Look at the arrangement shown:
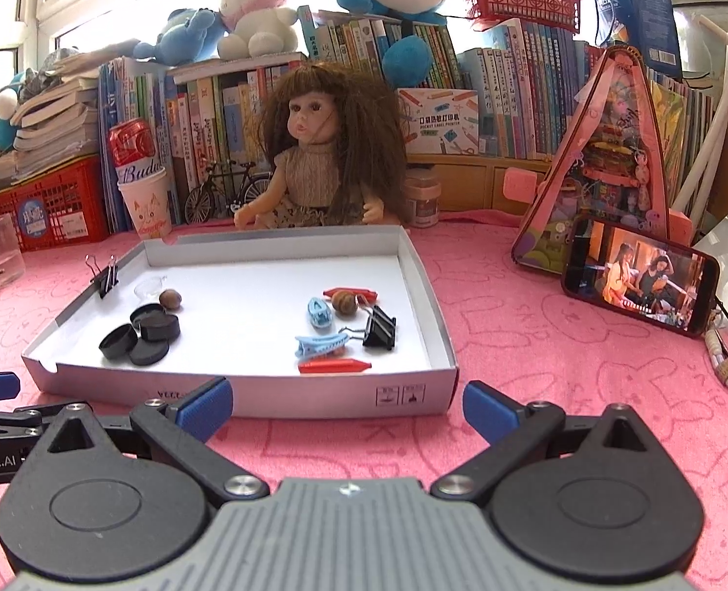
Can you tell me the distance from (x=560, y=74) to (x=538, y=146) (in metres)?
0.14

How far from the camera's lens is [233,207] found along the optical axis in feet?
1.70

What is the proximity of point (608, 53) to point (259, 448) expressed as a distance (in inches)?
16.40

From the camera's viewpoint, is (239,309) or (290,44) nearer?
(239,309)

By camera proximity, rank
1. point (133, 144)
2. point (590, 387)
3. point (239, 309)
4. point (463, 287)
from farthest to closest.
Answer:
1. point (133, 144)
2. point (463, 287)
3. point (239, 309)
4. point (590, 387)

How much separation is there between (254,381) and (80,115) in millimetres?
561

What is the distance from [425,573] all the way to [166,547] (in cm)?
3.6

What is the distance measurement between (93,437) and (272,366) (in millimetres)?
180

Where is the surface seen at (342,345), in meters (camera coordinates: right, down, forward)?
(-0.014, 0.034, 0.247)

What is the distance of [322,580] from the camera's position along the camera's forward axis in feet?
0.12

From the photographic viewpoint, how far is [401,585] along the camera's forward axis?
35 millimetres

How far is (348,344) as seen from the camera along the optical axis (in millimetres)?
260

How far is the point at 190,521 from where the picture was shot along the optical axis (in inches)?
1.69

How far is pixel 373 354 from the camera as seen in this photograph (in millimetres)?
251

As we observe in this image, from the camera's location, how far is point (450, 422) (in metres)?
0.20

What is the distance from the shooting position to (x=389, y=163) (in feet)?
1.32

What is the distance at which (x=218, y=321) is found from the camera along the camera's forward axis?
0.931ft

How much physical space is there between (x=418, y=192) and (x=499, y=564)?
44.9cm

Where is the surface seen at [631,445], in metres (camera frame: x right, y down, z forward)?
(0.065, 0.036, 0.065)

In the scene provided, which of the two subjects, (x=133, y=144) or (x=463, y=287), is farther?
(x=133, y=144)

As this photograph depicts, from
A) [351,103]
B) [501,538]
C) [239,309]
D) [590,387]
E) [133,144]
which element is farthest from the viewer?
[133,144]

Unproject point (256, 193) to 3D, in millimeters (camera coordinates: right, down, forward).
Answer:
(-160, -153, 518)

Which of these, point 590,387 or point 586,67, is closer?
point 590,387
